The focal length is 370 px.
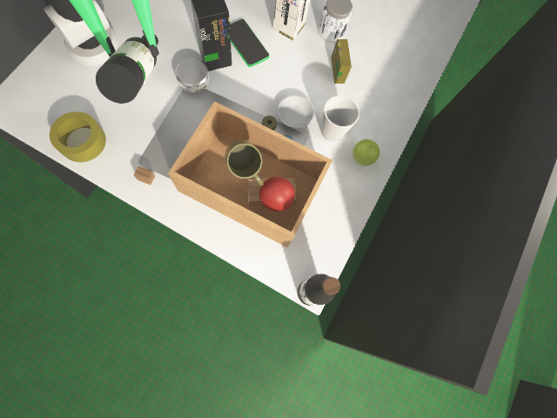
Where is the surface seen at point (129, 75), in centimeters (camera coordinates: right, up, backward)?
(-21.8, 19.6, -54.0)

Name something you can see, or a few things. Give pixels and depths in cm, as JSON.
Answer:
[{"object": "phone", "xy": [247, 43], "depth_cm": 102.1}, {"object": "bowl", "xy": [296, 111], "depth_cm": 98.1}, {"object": "mug", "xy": [244, 159], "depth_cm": 85.0}, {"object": "cup", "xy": [340, 116], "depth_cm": 95.5}]

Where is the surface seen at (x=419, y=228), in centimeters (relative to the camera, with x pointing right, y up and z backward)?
(41.8, -5.8, -109.7)

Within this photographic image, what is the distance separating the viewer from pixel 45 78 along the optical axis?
95.1cm

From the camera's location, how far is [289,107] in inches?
38.67

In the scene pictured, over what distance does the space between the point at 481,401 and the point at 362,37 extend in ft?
4.788

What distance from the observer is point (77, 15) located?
84.0 centimetres

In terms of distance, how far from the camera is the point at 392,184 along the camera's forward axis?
1.709 meters

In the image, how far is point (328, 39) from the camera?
1041 mm

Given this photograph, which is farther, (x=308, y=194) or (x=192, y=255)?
(x=192, y=255)

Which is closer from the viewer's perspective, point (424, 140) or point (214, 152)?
point (214, 152)

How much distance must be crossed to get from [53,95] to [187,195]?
17.32 inches

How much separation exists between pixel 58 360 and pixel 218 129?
1134 millimetres

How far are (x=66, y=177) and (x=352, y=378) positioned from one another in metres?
1.343

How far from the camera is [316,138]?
970 millimetres

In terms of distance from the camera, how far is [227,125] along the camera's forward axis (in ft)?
2.955

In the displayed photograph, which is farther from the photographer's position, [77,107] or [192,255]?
[192,255]

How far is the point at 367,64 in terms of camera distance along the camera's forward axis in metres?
1.045
